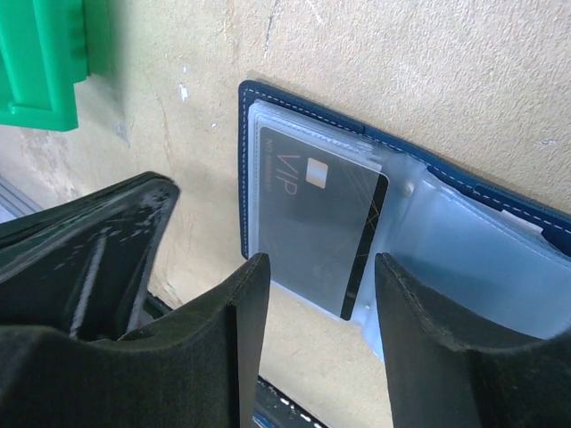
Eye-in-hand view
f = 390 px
> Tell the distance of the fingers tips to the black VIP credit card. Use centimetres. Reply in plain English.
I estimate 2.5 centimetres.
> Which side would I find the green bin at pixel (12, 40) on relative to my fingers, left or right? Reply in plain English.
Looks like left.
> Question for the scene: gripper goes 5 centimetres ahead in its facing direction — is the green bin still beyond it? Reply YES or NO.
YES.
